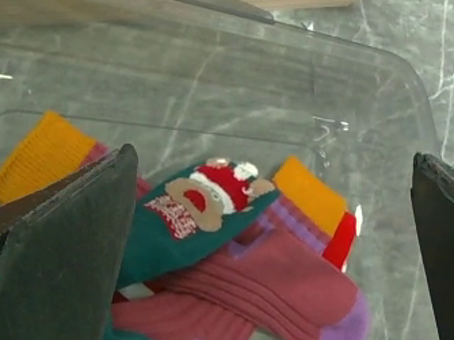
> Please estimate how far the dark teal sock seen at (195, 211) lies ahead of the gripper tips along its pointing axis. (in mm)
94
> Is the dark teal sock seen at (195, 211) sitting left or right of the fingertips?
left
